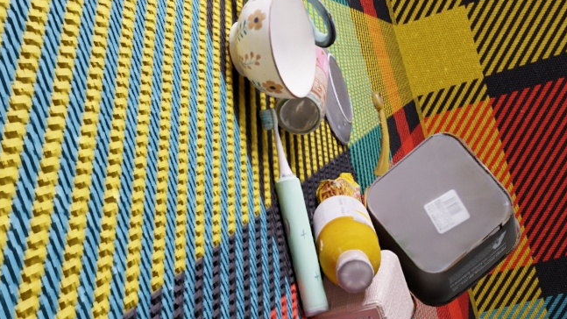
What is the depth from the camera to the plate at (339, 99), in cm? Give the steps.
Edge pixels: (329, 53), (344, 145)
Real size across the line of sight ≈ 14.6 cm
Size in the image = sqrt((344 - 329)^2 + (145 - 53)^2) = 93 px
Focal length ≈ 800 px
Distance from the camera = focal length * real size / size in the image = 800 * 14.6 / 93 = 125.6 cm
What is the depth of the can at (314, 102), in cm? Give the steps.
Edge pixels: (327, 52), (279, 126)
Real size across the line of sight ≈ 10.5 cm
Size in the image = sqrt((327 - 279)^2 + (126 - 52)^2) = 88 px
Distance from the camera = focal length * real size / size in the image = 800 * 10.5 / 88 = 95.5 cm
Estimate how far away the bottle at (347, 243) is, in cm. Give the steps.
Edge pixels: (334, 195), (359, 291)
Real size across the line of sight ≈ 10.7 cm
Size in the image = sqrt((359 - 334)^2 + (291 - 195)^2) = 99 px
Distance from the camera = focal length * real size / size in the image = 800 * 10.7 / 99 = 86.5 cm
